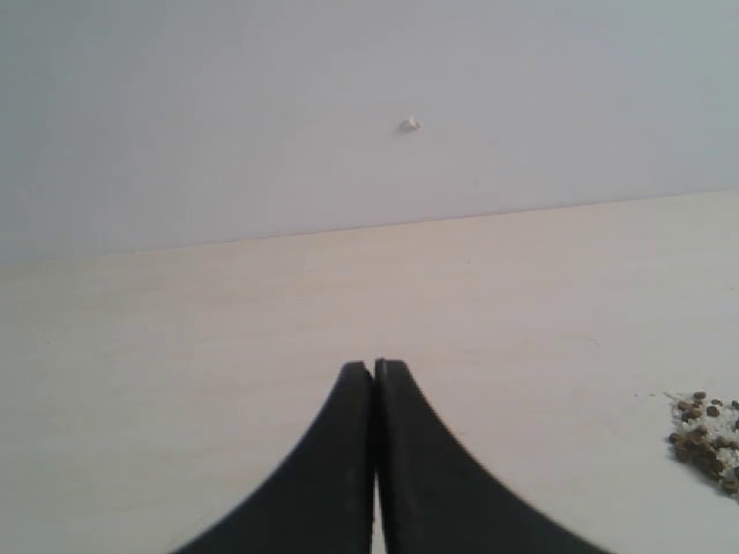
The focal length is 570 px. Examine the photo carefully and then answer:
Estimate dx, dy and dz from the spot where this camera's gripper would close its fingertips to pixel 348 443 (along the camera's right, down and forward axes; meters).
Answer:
(-0.005, -0.004, -0.036)

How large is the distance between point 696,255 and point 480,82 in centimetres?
29.7

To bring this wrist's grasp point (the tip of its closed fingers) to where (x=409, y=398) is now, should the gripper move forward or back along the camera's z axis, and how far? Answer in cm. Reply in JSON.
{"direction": "back", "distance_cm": 2.2}

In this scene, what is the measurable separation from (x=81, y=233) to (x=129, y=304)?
15.7 cm

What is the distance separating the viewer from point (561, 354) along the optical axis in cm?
46.9

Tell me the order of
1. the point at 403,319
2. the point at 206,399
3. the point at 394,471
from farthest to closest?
the point at 403,319, the point at 206,399, the point at 394,471

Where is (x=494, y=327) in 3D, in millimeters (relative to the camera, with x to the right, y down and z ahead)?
(114, 68, 511)

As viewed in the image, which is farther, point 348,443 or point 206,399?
point 206,399

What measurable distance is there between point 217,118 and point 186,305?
0.212m

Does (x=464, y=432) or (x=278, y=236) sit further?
(x=278, y=236)

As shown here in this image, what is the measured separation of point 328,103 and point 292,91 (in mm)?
42

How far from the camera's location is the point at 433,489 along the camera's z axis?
2.80 inches

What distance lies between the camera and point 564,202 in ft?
2.429

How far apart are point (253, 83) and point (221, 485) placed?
0.421 metres

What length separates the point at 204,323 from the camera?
0.547m

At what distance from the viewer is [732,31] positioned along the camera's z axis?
65.3 centimetres

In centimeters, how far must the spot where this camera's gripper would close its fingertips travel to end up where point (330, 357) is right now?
37.3

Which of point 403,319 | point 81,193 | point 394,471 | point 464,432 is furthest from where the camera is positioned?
point 81,193

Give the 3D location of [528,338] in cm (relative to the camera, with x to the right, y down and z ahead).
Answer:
(13.9, 7.5, 49.2)

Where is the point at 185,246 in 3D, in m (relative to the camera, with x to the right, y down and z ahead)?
(-0.227, -0.006, 0.711)

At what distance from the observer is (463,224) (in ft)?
2.354

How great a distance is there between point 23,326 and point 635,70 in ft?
2.344

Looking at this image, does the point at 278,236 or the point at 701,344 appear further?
the point at 278,236

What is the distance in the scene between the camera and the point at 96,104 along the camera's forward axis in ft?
2.025

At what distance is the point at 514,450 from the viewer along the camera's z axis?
1.249 feet

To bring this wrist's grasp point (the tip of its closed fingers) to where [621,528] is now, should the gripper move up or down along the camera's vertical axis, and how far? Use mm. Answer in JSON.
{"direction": "down", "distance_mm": 125}

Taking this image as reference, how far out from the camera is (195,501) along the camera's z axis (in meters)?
0.361
